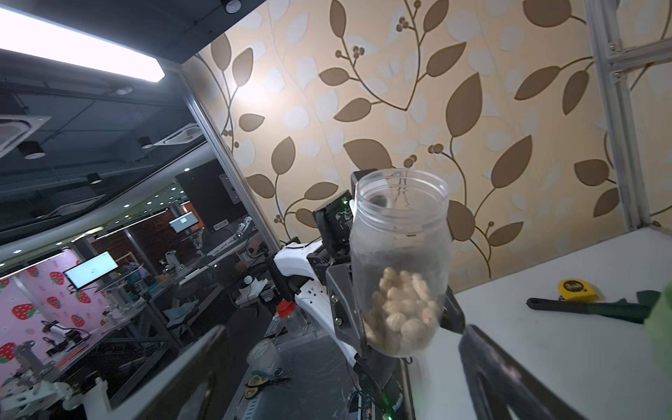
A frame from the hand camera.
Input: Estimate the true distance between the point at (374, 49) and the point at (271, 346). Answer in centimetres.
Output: About 100.1 centimetres apart.
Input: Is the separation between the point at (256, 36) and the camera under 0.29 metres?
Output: no
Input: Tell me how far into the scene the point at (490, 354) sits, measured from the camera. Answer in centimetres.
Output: About 7.7 centimetres from the camera.
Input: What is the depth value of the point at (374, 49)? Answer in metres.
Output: Roughly 0.651 metres from the viewpoint.
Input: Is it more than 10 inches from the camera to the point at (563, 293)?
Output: yes
